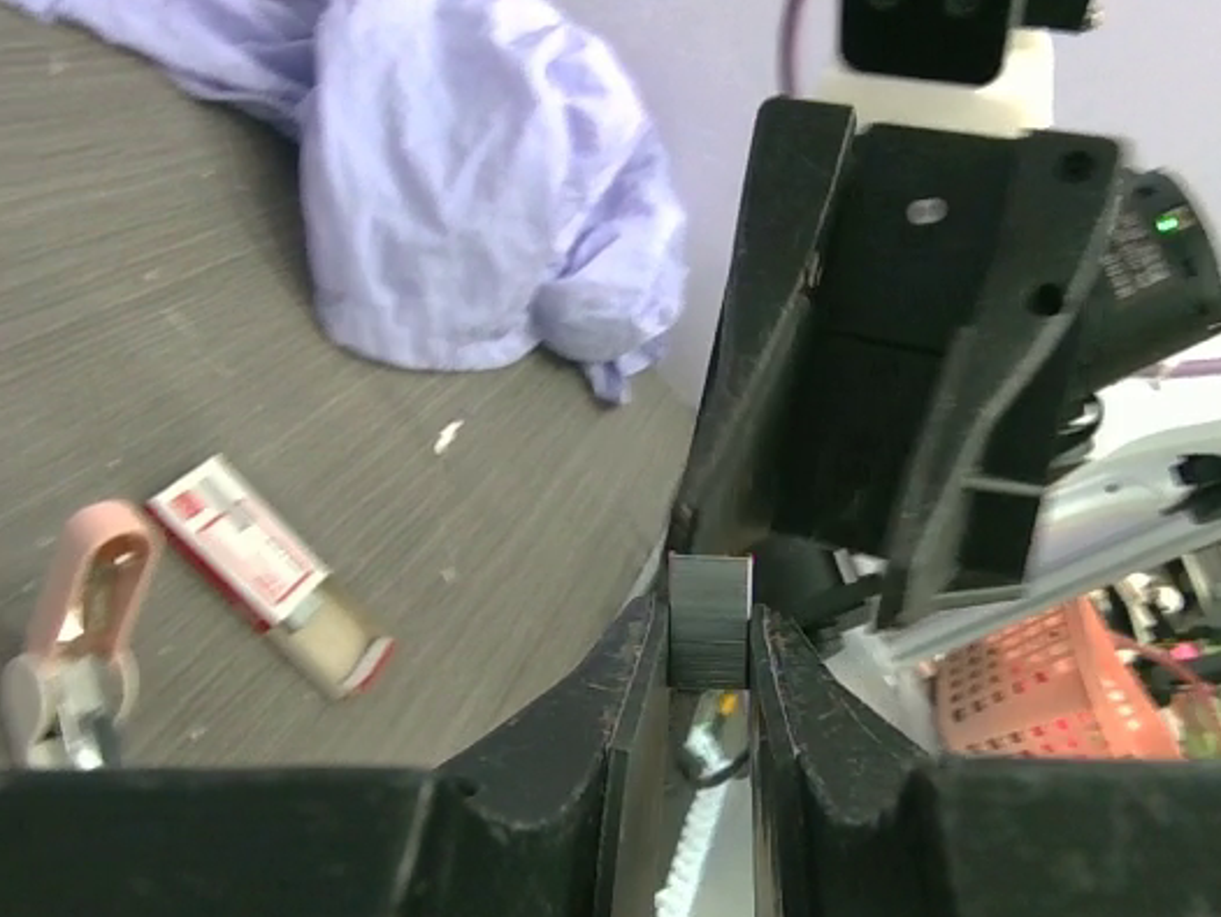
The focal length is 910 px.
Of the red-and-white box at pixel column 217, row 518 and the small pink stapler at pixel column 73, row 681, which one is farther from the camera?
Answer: the red-and-white box
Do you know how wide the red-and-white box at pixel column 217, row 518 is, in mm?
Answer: about 40 millimetres
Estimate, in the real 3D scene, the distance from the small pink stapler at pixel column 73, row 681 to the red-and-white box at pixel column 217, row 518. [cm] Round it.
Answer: about 9 centimetres
